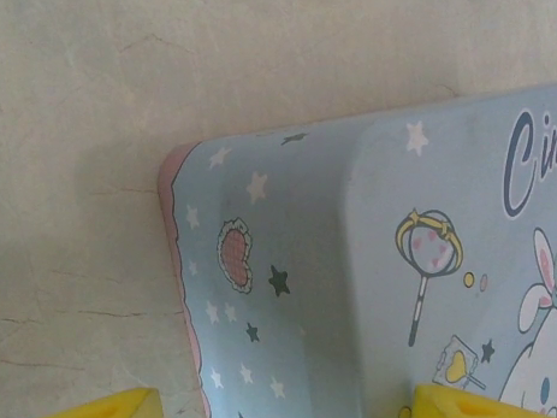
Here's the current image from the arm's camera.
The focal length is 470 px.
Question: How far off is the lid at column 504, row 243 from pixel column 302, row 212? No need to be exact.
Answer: approx. 5 cm

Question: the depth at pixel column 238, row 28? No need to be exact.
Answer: approx. 15 cm

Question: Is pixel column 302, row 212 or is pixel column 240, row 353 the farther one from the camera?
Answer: pixel column 240, row 353

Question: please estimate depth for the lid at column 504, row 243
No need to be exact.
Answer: approx. 11 cm

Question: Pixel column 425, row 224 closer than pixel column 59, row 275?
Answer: yes

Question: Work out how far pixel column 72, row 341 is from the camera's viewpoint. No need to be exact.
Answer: approx. 12 cm

